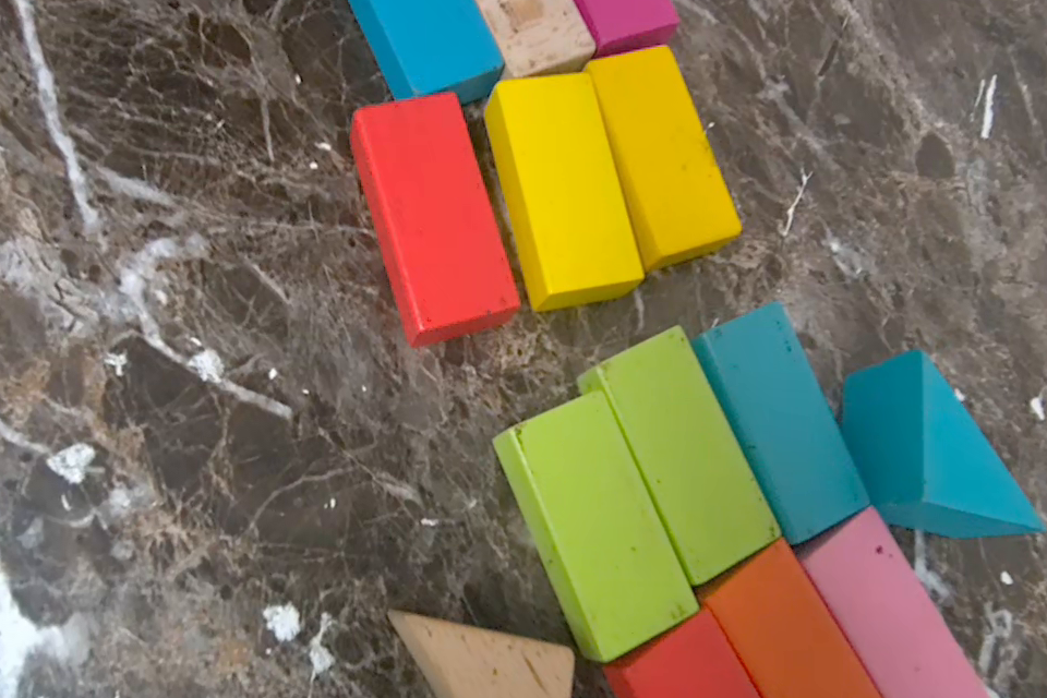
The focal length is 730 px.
Any idea how far the green brick at [610, 562] is from the pink brick at [856, 566] in cm? Number only.
7.3

Does the green brick at [610, 562] measure wider than 1 cm across? (yes/no)
yes

camera to the orange brick at [806, 671] distance pls
(Unit: cm) Number only.
19.3

